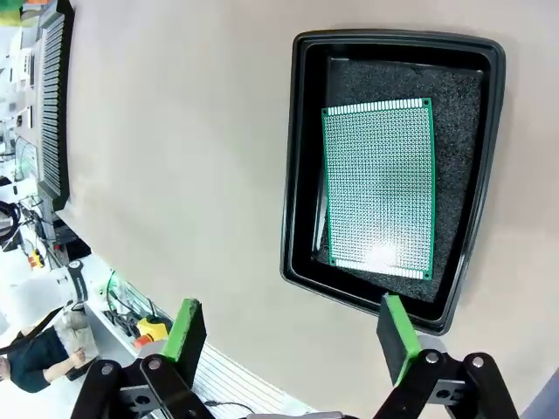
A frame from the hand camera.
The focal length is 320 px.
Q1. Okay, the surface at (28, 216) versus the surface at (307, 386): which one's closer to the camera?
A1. the surface at (307, 386)

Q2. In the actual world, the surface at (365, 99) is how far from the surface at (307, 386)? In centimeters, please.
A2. about 29.2 centimetres

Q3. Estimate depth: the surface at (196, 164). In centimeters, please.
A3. about 32.8 centimetres

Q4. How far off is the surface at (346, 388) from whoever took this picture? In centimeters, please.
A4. about 28.2 centimetres

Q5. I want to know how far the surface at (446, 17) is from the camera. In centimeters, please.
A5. about 15.6 centimetres

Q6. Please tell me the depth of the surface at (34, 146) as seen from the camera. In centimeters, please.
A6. about 136.7 centimetres

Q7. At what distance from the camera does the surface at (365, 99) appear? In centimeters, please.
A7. about 20.2 centimetres

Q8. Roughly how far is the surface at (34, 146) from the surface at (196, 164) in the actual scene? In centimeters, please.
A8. about 170.6 centimetres

